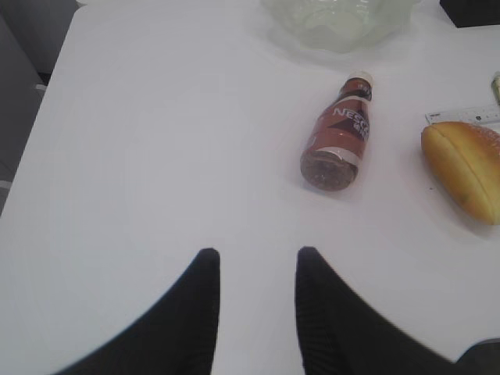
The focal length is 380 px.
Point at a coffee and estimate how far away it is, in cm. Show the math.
Location: (338, 132)
Edge pixels: (316, 122), (365, 144)
Size in pixels = √((365 - 316)² + (144 - 122)²) = 54 px
Actual size ≈ 5.4 cm
Distance = focal length × actual size / size in pixels = 380 × 5.4 / 54 = 38.0 cm
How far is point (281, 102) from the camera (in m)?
0.497
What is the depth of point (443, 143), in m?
0.383
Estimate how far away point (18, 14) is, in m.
1.208
